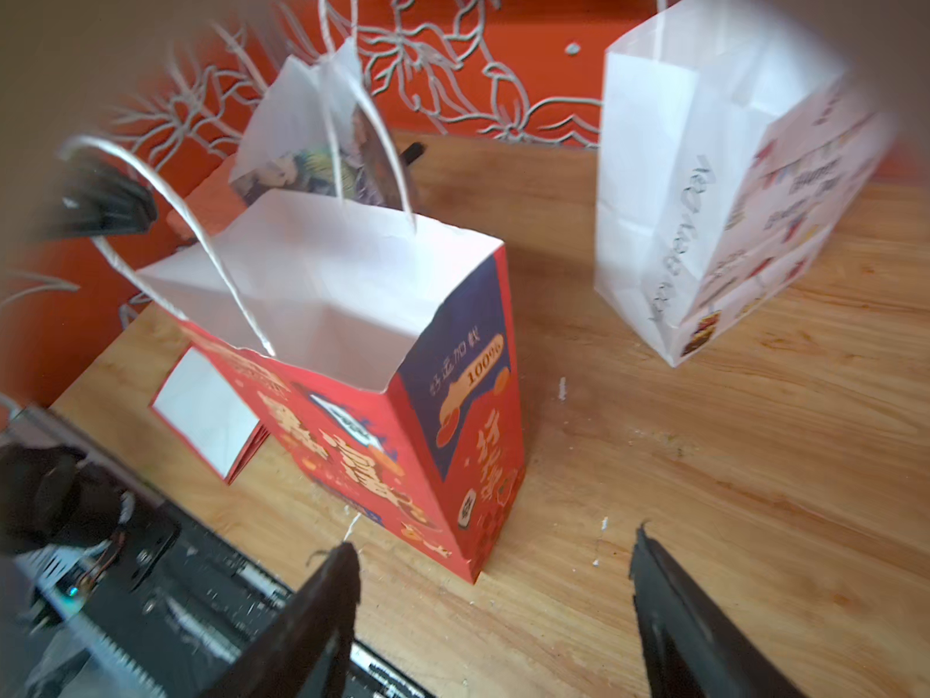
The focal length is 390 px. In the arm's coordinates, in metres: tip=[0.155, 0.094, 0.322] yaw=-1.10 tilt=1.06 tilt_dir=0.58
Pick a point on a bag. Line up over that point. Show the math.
Bag: at (746, 139)
Going straight down, the gripper lands at: (562, 604)
Gap right in the image ≈ 0.143 m
Gap up in the image ≈ 0.222 m
Image right, in the arm's axes = (cos(yaw), sin(yaw)) = (cos(-1.10), sin(-1.10)) = (0.454, -0.891)
Image up, in the arm's axes = (-sin(yaw), cos(yaw)) = (0.891, 0.454)
Move = gap right × image right + gap up × image up = 0.143 × (0.454, -0.891) + 0.222 × (0.891, 0.454) = (0.263, -0.027) m
Goal = tip + move = (0.155, 0.094) + (0.263, -0.027) = (0.418, 0.067) m
Distance to move = √(0.263² + (-0.027)²) = 0.264 m
Already lined up (within 0.02 m)? 0.264 ≥ 0.02, so no
